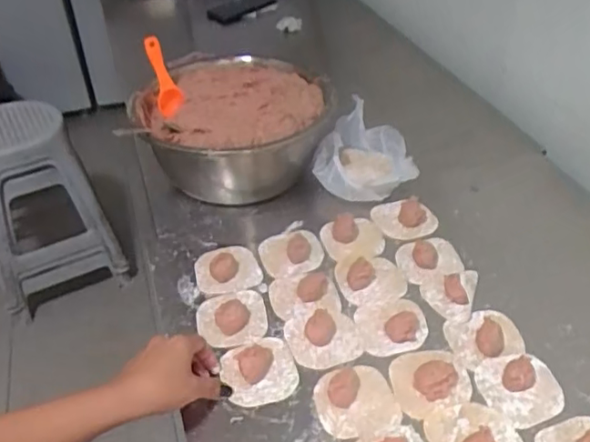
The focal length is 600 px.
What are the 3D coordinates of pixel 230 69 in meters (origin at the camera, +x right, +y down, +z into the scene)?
(-0.095, -0.224, 0.887)

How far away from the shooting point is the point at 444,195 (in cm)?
88.3

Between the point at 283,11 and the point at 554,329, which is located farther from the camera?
the point at 283,11

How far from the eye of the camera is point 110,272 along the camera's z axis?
1835mm

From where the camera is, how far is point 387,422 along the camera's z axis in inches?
22.53

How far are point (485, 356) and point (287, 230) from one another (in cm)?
29.1

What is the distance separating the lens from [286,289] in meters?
0.722

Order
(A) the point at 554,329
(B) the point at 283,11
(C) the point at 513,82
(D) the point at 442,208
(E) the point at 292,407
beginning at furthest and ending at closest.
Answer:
(B) the point at 283,11, (C) the point at 513,82, (D) the point at 442,208, (A) the point at 554,329, (E) the point at 292,407

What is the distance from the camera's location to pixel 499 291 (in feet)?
2.312

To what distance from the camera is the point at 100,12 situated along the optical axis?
7.865ft

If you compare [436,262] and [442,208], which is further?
[442,208]

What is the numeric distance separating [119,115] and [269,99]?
1.856 meters

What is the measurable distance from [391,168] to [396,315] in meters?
0.273

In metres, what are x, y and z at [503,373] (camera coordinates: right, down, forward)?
(0.210, 0.153, 0.607)

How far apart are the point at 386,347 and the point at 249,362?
14.7 cm

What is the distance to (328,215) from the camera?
32.14 inches

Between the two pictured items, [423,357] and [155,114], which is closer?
[423,357]

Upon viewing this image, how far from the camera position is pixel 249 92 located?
862 millimetres

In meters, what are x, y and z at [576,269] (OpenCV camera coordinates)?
(0.332, 0.057, 0.712)

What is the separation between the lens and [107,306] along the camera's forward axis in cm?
188.0

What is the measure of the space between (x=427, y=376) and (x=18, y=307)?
4.781ft

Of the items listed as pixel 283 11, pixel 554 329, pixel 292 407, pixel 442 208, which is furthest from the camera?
pixel 283 11

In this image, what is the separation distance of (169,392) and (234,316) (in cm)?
15.7
